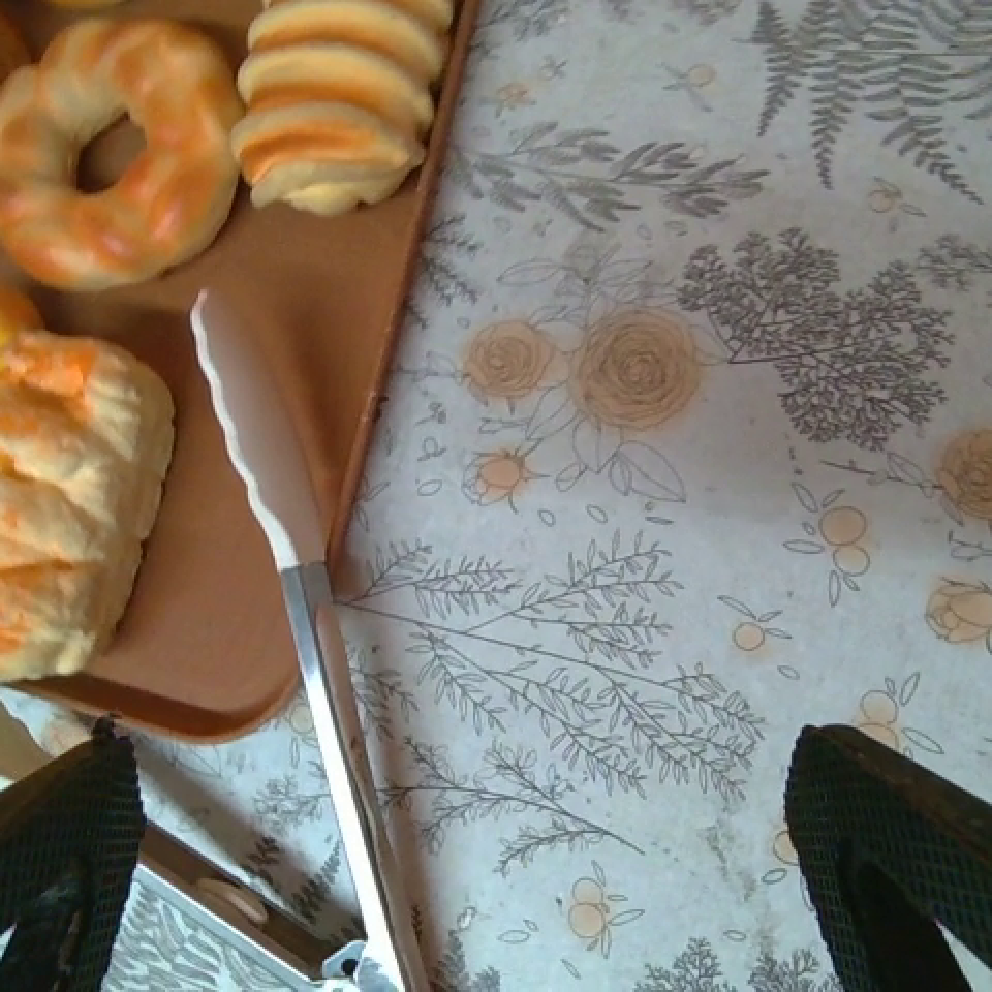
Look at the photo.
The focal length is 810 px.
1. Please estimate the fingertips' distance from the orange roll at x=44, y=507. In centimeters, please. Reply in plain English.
The gap is 19.3 centimeters.
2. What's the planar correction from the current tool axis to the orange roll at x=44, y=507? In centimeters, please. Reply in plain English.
Move the gripper 12.4 centimeters left and 3.8 centimeters down.
